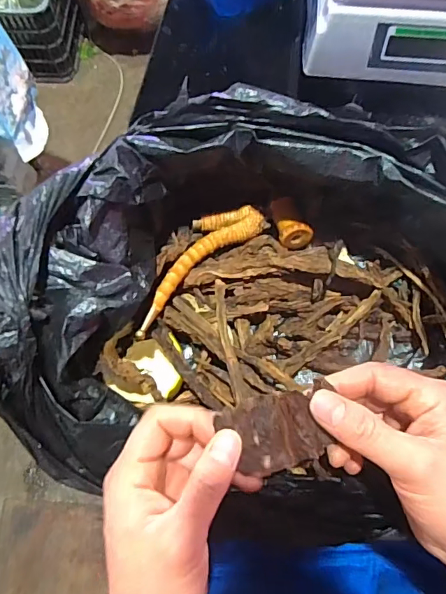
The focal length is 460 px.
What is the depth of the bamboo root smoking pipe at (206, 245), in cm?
36.2
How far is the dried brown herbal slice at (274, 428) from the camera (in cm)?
26.6
